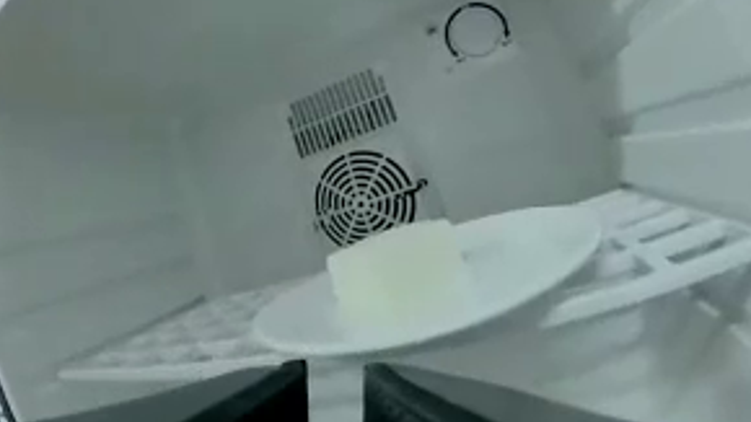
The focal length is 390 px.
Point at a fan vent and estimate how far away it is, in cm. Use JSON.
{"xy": [369, 198], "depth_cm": 32.5}
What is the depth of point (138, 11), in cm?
23.5
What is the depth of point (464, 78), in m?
0.291
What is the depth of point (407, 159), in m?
0.313
